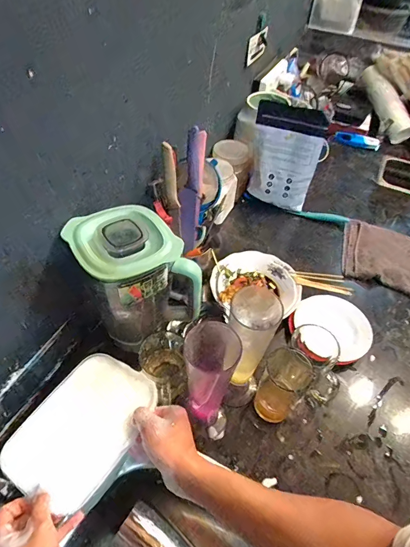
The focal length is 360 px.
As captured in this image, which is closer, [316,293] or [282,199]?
[316,293]

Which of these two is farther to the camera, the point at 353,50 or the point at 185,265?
the point at 353,50

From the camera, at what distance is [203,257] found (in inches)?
29.88

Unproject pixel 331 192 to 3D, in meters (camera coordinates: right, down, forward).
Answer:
(0.371, -0.240, 1.057)

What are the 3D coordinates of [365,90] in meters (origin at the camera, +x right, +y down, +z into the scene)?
(0.567, -0.646, 1.272)

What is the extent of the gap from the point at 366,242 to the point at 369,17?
1.230 metres

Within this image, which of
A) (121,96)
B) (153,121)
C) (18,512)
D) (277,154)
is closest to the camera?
(18,512)

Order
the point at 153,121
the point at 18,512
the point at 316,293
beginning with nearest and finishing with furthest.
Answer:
the point at 18,512, the point at 153,121, the point at 316,293

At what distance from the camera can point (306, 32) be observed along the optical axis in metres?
1.261

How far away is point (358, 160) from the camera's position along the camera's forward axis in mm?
1227

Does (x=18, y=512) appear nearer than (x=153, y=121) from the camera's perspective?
Yes

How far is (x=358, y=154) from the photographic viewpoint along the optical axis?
1199 mm

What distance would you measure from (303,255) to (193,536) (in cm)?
62.3

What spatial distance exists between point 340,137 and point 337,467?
993mm

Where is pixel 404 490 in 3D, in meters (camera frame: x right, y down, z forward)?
(0.302, 0.329, 0.543)

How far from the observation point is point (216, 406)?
1.930 ft

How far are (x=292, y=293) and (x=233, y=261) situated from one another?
0.143m

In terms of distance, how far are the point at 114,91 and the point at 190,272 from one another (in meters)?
0.291

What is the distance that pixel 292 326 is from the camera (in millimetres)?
682

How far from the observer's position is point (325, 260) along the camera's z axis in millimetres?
862

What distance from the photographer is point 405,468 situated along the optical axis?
1.856ft

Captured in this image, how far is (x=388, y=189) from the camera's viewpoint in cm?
105.8

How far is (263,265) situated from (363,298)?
226mm
